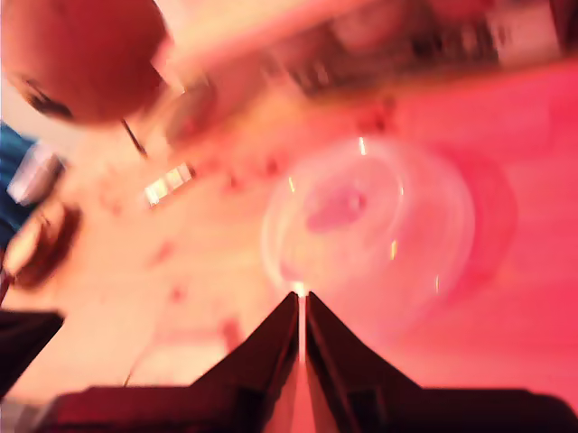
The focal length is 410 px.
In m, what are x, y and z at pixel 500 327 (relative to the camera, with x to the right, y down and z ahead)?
(0.129, 0.069, 0.258)

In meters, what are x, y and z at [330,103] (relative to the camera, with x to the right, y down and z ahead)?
(0.044, -0.137, 0.495)

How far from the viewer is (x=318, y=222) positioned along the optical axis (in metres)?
0.41

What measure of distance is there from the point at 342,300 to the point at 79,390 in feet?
1.23

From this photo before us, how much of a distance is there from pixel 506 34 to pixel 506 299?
0.692ft

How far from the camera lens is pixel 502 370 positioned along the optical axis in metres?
0.25

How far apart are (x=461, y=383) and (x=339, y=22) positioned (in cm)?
31.8

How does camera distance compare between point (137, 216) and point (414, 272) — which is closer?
point (414, 272)

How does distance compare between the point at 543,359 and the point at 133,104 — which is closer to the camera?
the point at 543,359

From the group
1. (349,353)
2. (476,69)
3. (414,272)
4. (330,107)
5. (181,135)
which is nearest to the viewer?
(349,353)

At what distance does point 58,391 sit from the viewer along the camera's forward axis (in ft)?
1.76

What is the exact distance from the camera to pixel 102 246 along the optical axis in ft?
2.22

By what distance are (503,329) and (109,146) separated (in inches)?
35.06

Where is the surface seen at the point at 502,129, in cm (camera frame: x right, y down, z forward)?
(16.7, -7.0, 33.1)

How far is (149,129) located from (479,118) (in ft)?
2.18

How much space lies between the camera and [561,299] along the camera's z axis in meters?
0.24

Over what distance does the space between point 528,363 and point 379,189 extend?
7.29 inches

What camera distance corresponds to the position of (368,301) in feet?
1.07

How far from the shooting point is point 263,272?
16.33 inches

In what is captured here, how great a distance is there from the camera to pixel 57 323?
31.7 cm

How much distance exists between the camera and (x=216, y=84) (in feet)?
2.42

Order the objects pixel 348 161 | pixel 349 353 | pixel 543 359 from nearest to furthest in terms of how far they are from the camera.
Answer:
pixel 349 353 → pixel 543 359 → pixel 348 161
